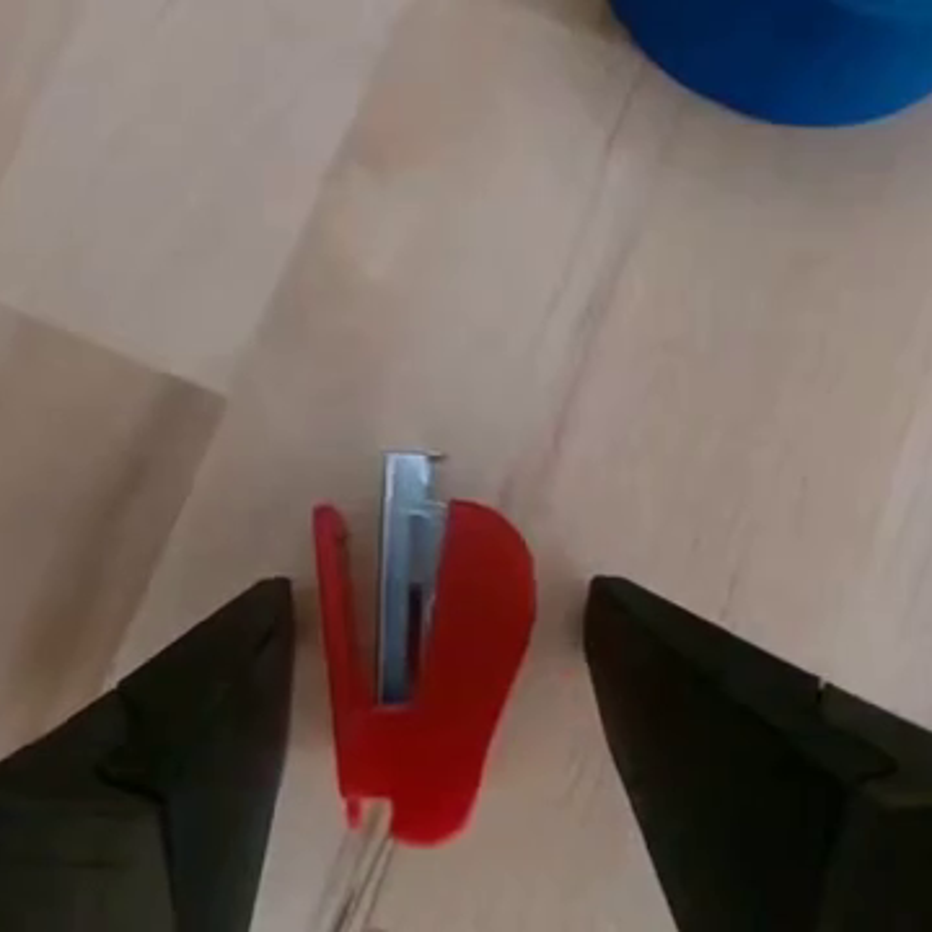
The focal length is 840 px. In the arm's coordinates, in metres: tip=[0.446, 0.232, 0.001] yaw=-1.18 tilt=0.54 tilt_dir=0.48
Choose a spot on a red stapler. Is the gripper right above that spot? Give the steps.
Red stapler: pixel (415, 664)
Spot straight below the gripper: (453, 607)
Error right in the image ≈ -0.005 m
Error up in the image ≈ -0.008 m
Image right, in the arm's axes = (cos(yaw), sin(yaw)) = (cos(-1.18), sin(-1.18)) = (0.381, -0.925)
Image up, in the arm's axes = (-sin(yaw), cos(yaw)) = (0.925, 0.381)
Move = error right × image right + error up × image up = -0.005 × (0.381, -0.925) + (-0.008) × (0.925, 0.381) = (-0.009, 0.002) m
New position = tip + move = (0.446, 0.232) + (-0.009, 0.002) = (0.437, 0.234) m
Distance to move = √((-0.009)² + 0.002²) = 0.009 m
Lined up (within 0.02 m)? 0.009 < 0.02, so yes
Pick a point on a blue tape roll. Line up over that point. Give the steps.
Blue tape roll: pixel (816, 55)
Spot straight below the gripper: (453, 607)
Error right in the image ≈ 0.050 m
Error up in the image ≈ 0.074 m
Image right, in the arm's axes = (cos(yaw), sin(yaw)) = (cos(-1.18), sin(-1.18)) = (0.381, -0.925)
Image up, in the arm's axes = (-sin(yaw), cos(yaw)) = (0.925, 0.381)
Move = error right × image right + error up × image up = 0.050 × (0.381, -0.925) + 0.074 × (0.925, 0.381) = (0.087, -0.018) m
New position = tip + move = (0.446, 0.232) + (0.087, -0.018) = (0.533, 0.214) m
Distance to move = √(0.087² + (-0.018)²) = 0.089 m
Lined up before moving (within 0.02 m)? 0.089 ≥ 0.02, so no
